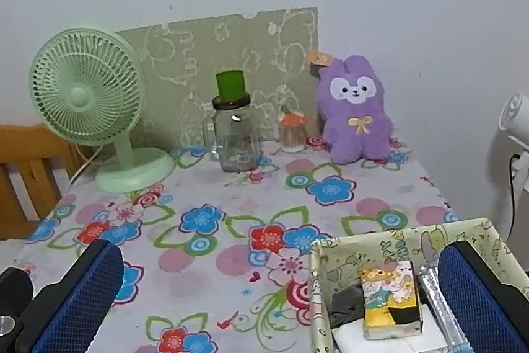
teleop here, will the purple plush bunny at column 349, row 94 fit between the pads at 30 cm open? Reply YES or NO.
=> YES
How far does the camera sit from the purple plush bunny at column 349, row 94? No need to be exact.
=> Approximately 73 cm.
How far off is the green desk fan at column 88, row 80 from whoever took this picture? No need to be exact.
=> About 57 cm from the camera.
